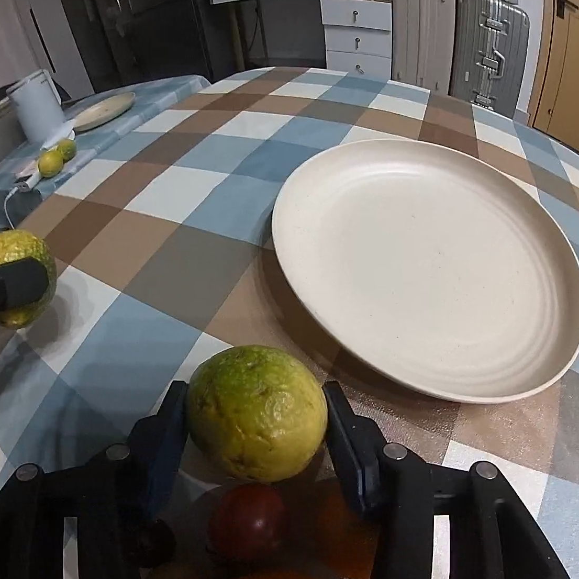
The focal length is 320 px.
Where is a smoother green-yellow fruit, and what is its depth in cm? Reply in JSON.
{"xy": [255, 404], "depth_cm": 9.1}
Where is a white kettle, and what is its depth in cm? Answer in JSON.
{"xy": [34, 98], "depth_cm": 62.7}
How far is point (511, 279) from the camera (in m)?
0.15
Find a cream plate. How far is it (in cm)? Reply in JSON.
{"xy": [415, 251], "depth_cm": 17.1}
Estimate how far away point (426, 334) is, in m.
0.14
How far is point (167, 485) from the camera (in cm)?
8.0
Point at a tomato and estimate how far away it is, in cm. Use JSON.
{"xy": [249, 521], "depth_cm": 8.9}
